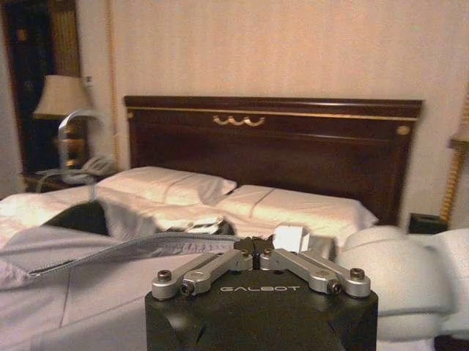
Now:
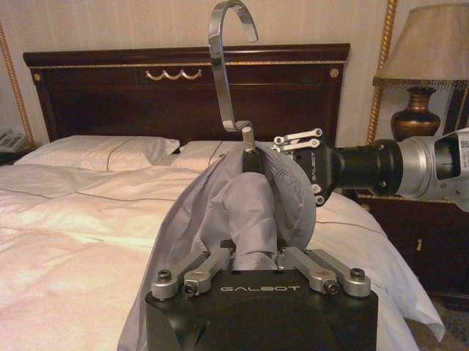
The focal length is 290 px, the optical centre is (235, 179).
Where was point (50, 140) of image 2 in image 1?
[130, 167]
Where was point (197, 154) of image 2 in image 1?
[244, 199]
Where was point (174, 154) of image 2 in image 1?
[229, 195]
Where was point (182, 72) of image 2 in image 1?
[245, 119]
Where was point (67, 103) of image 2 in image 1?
[149, 138]
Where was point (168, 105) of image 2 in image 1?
[230, 148]
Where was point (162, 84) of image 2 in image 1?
[228, 129]
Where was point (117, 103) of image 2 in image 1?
[188, 142]
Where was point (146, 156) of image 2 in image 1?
[199, 194]
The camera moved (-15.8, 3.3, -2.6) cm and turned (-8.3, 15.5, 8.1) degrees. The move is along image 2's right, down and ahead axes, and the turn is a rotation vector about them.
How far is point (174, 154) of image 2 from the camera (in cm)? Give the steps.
Match in image 1: (229, 195)
Lens distortion: small
Corrected for the turn = (229, 195) rotated by (8.3, -15.5, -8.1) degrees = (148, 159)
Disparity in x = 148 - 174 = -26 px
Pixels from centre = 148 - 235 = -87 px
Depth = (focal length * move right - pixels from centre * move ahead) / disparity = (290 * (-15.8) - (-87) * (-2.6)) / (-26) = (-4582 - 226.2) / (-26) = -4808.2 / (-26) = 184.9 cm
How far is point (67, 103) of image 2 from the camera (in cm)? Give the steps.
Match in image 1: (149, 138)
Lens distortion: small
Corrected for the turn = (149, 138) rotated by (8.3, -15.5, -8.1) degrees = (40, 106)
Disparity in x = 40 - 67 = -27 px
Pixels from centre = 40 - 235 = -195 px
Depth = (focal length * move right - pixels from centre * move ahead) / disparity = (290 * (-15.8) - (-195) * (-2.6)) / (-27) = (-4582 - 507) / (-27) = -5089 / (-27) = 188.5 cm
